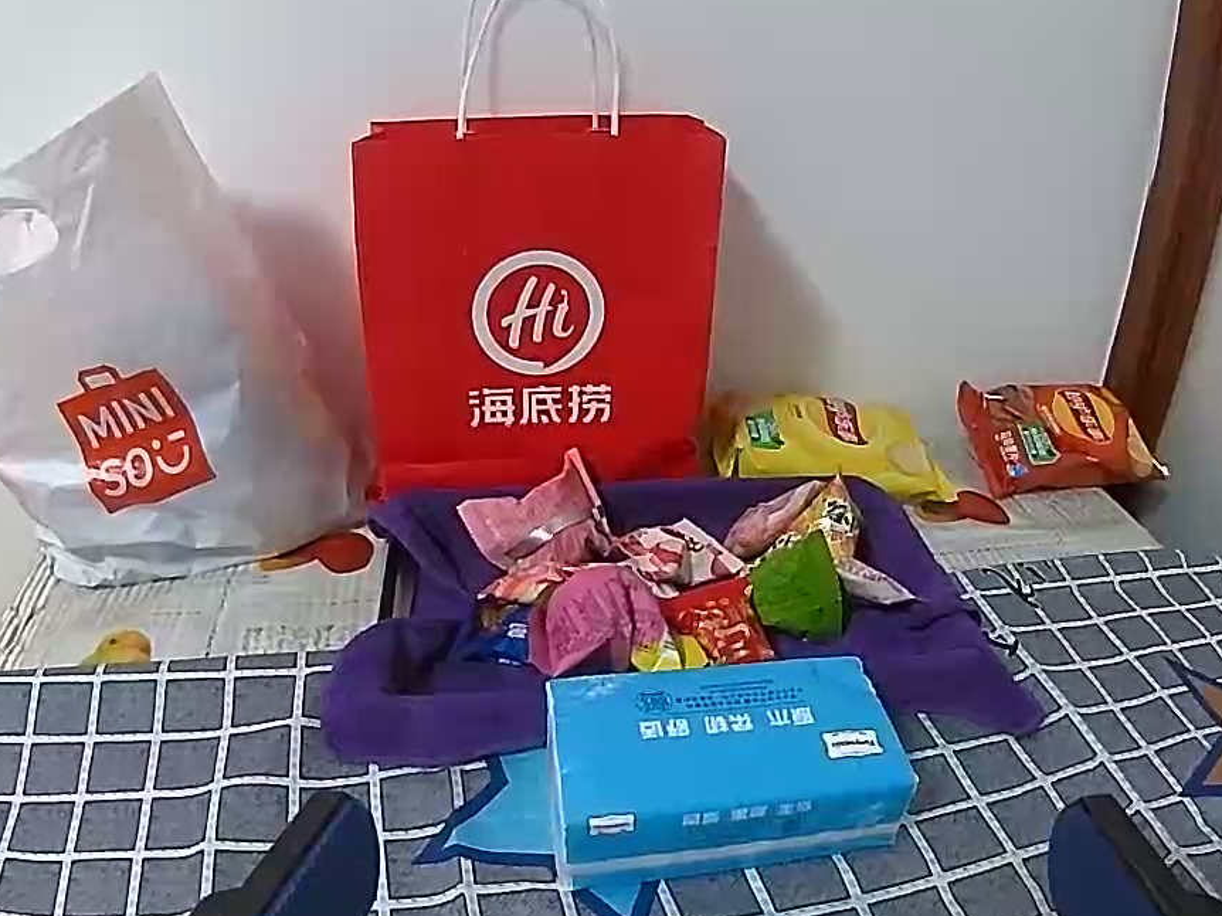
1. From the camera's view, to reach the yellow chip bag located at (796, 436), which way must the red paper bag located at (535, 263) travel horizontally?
right
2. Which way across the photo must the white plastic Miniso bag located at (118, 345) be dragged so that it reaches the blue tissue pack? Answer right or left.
right
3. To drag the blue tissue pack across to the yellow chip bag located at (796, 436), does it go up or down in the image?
up
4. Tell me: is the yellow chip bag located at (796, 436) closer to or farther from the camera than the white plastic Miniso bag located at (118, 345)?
farther
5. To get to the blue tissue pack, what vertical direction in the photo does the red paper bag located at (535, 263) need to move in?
down
